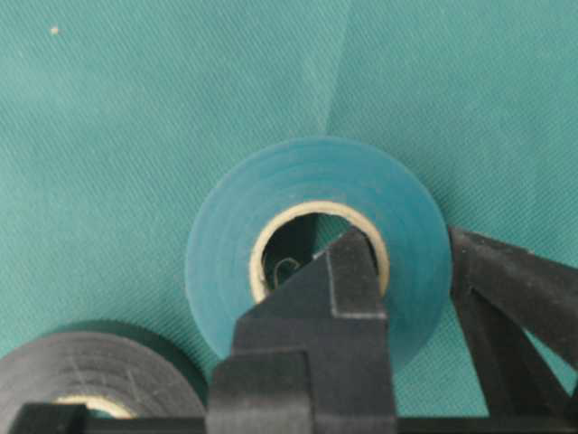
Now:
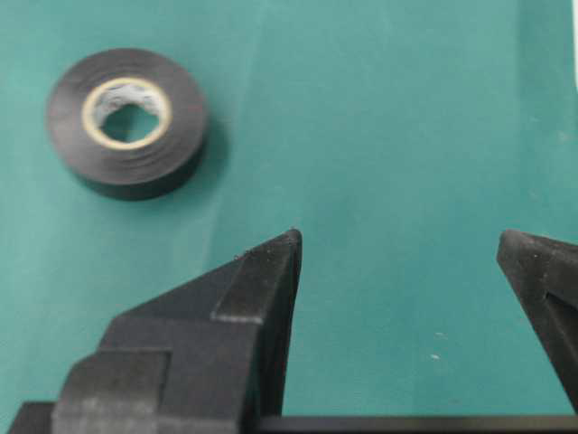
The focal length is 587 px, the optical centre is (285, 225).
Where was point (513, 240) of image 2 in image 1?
moved
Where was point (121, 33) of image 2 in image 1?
[64, 245]
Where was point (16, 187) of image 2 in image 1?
out of view
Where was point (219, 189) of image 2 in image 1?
out of view
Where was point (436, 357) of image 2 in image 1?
out of view
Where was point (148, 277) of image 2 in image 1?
out of view
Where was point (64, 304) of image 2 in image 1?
out of view
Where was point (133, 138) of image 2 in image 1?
out of view
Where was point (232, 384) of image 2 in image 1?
on the gripper
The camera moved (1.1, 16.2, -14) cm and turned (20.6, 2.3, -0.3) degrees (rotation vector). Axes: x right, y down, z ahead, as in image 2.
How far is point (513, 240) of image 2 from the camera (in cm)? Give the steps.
Match in image 1: it moved, so can't triangulate
Estimated depth ≈ 15.6 cm
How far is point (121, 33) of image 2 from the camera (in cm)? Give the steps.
Match in image 1: (64, 245)
Lens distortion: small
Corrected for the turn = (64, 245) rotated by (-20.6, -2.3, 0.3) degrees = (16, 470)
Disparity in y = 470 - 33 = 437 px
Pixels from centre = 470 - 225 = 245 px
Depth = (focal length · move down - pixels from centre · move ahead) / disparity = (587 · 16.2 - 245 · (-14)) / 437 = (9509.4 - (-3430)) / 437 = 12939.4 / 437 = 29.6 cm
